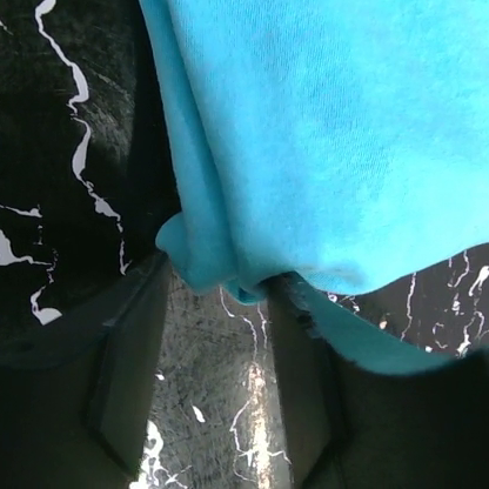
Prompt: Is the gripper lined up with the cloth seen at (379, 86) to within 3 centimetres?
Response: No.

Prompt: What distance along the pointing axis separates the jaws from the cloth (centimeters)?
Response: Approx. 3.0 centimetres.

